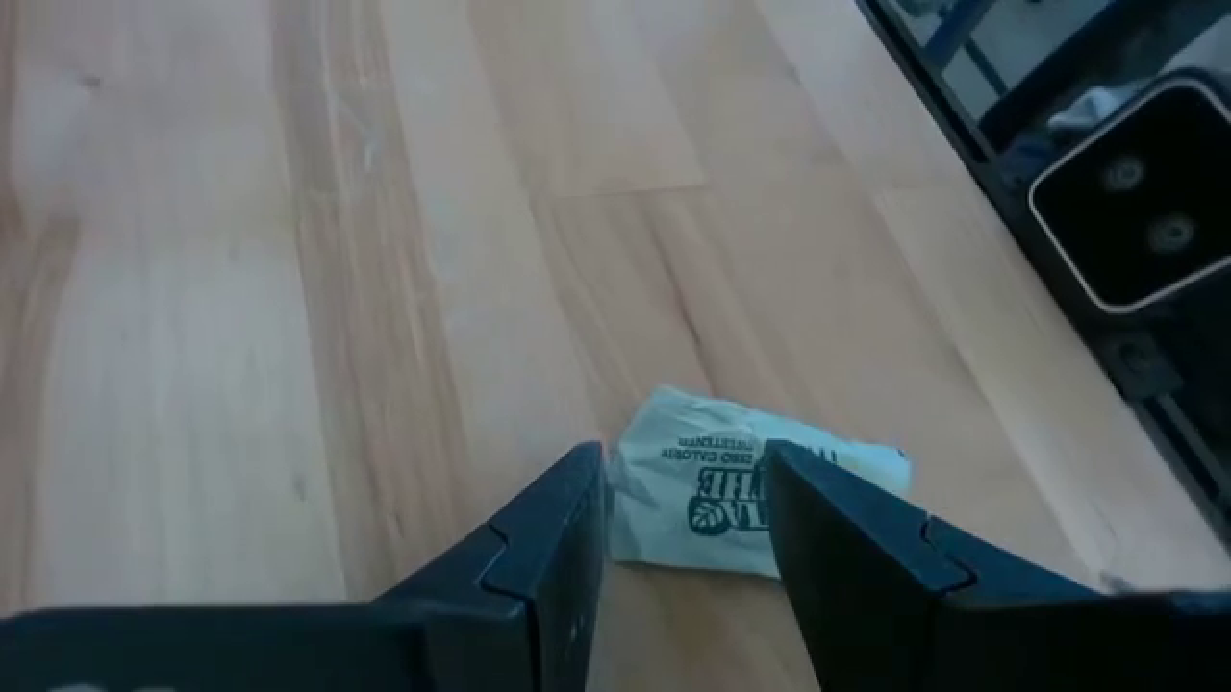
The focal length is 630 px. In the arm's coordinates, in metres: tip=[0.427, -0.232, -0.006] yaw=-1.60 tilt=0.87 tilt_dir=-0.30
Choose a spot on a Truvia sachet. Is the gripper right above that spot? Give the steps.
Truvia sachet: pixel (754, 504)
Where the gripper would land: (678, 461)
Gap right in the image ~ 0.007 m
Gap up in the image ~ -0.010 m
Image right, in the arm's axes = (cos(yaw), sin(yaw)) = (cos(-1.60), sin(-1.60)) = (-0.029, -1.000)
Image up, in the arm's axes = (-sin(yaw), cos(yaw)) = (1.000, -0.029)
Move = gap right * image right + gap up * image up = 0.007 * (-0.029, -1.000) + (-0.010) * (1.000, -0.029) = (-0.010, -0.007) m
Goal = tip + move = (0.427, -0.232) + (-0.010, -0.007) = (0.417, -0.239) m
Length of the move = sqrt((-0.010)**2 + (-0.007)**2) = 0.012 m
Lined up (within 0.02 m)? 0.012 < 0.02, so yes
